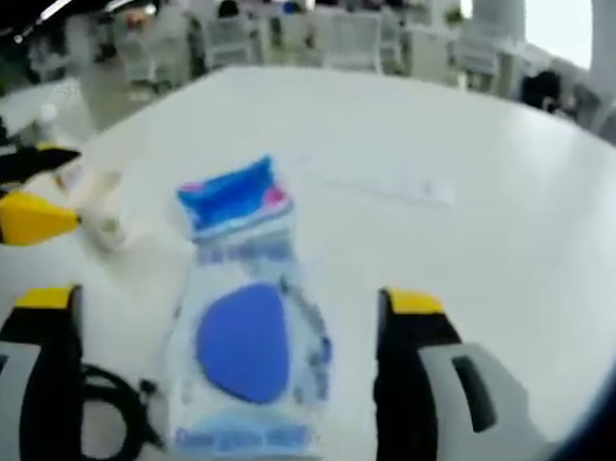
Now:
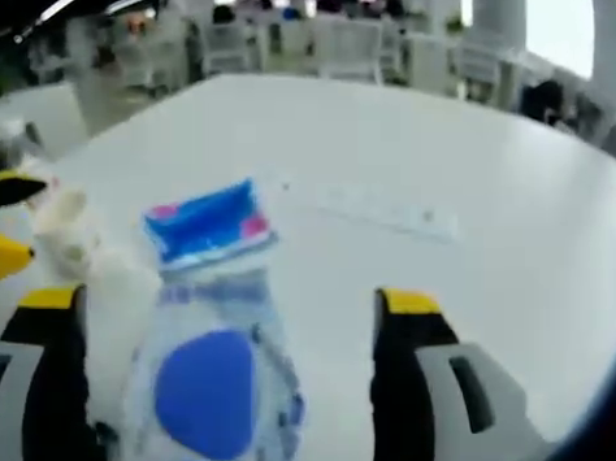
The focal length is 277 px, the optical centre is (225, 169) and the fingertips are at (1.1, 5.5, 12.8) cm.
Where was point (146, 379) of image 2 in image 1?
[188, 332]
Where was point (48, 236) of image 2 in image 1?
[84, 211]
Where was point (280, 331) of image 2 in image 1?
[306, 281]
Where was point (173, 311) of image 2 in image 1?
[209, 270]
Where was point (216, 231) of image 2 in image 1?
[242, 202]
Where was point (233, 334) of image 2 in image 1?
[263, 287]
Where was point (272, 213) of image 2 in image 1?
[290, 185]
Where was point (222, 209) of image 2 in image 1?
[246, 183]
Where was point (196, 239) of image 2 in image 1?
[225, 209]
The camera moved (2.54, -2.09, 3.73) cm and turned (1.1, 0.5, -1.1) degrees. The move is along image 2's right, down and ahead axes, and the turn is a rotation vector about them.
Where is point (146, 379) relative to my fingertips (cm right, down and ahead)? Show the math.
In image 1: (188, 332)
Lens distortion: too large to triangulate
Depth ≈ 16.2 cm
Right of the camera ≈ -6.2 cm
Down from the camera ≈ 16.4 cm
From the fingertips = (right, down, depth) − fingertips = (-6.2, 16.4, 16.2) − (1.1, 5.5, 12.8) = (-7.3, 10.9, 3.4) cm
Between the fingers? no
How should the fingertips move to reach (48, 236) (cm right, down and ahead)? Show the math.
In image 1: (84, 211)
Lens distortion: too large to triangulate
Depth ≈ 22.7 cm
Right of the camera ≈ -17.5 cm
Down from the camera ≈ 6.7 cm
From the fingertips = (right, down, depth) − fingertips = (-17.5, 6.7, 22.7) − (1.1, 5.5, 12.8) = (-18.6, 1.2, 9.9) cm
Between the fingers? no
